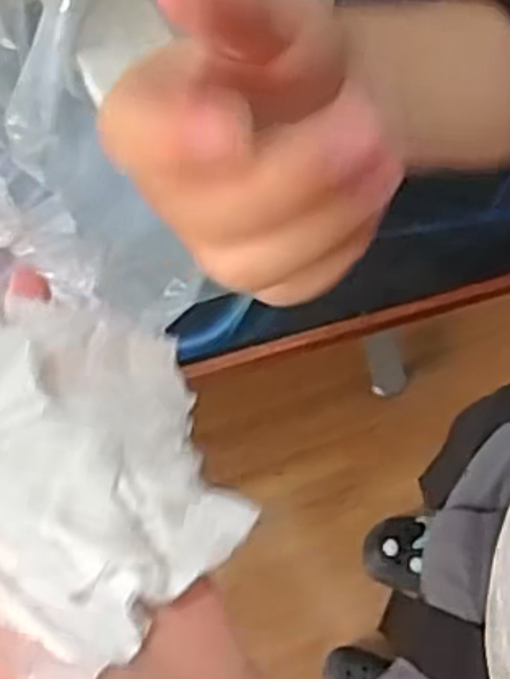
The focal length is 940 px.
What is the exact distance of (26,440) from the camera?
0.287m

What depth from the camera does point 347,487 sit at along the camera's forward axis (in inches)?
56.37

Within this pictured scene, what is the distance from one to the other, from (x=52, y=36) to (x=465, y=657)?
21.30 inches

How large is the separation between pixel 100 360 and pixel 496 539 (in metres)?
0.210

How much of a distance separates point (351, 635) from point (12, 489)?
1199mm

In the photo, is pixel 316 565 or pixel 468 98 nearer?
pixel 468 98

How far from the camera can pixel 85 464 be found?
0.287 metres

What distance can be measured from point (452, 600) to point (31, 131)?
0.429 m

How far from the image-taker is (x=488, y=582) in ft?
1.397

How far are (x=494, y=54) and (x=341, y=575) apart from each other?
118.3 cm

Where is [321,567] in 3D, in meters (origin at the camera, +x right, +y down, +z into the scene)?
(0.102, 0.345, 1.414)

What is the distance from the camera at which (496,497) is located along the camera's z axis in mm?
443

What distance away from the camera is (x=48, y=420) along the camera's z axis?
28.6cm

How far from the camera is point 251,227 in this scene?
21.9 centimetres

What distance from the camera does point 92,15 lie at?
0.735 metres

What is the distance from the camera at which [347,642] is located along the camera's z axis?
1.395 meters

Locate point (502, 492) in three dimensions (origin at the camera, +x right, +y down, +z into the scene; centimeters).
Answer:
(11.8, 7.3, 44.0)

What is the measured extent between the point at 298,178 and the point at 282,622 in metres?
1.264

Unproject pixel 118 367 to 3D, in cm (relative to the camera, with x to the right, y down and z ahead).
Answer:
(-4.6, 1.0, 32.8)
